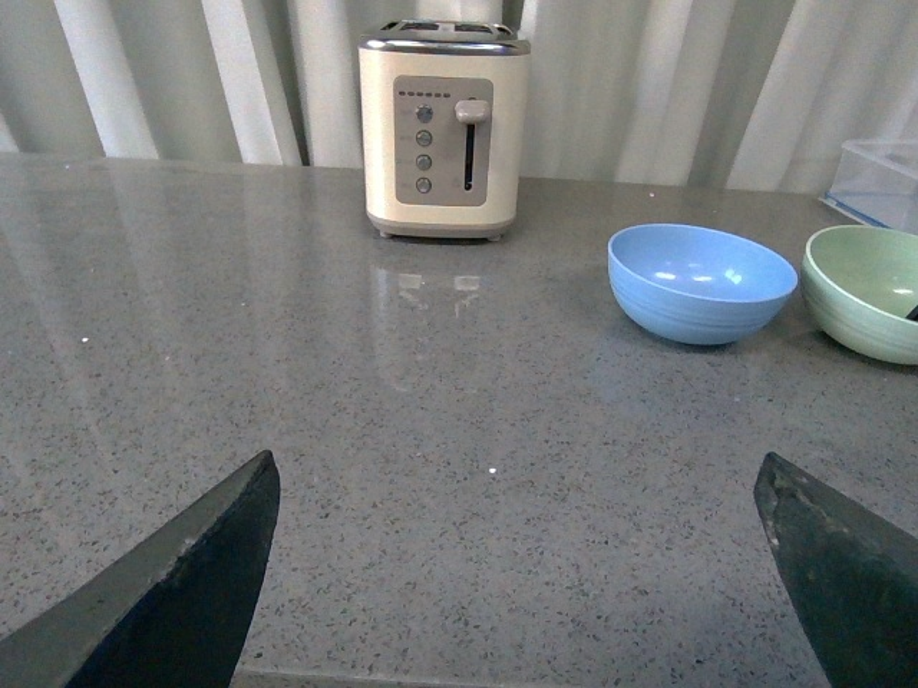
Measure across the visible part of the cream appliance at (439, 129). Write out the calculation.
True size ~ 14.2 cm
Edges: (363, 129), (521, 129)
Apparent size = 521 - 363 = 158 px
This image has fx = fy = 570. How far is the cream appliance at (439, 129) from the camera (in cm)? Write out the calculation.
Depth = focal length * true size / apparent size = 570 * 14.2 / 158 = 51.2 cm
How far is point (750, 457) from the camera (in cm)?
32.5
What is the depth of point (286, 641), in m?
0.23
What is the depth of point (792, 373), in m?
0.40
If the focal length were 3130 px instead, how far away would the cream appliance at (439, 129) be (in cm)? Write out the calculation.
Depth = focal length * true size / apparent size = 3130 * 14.2 / 158 = 281.3 cm
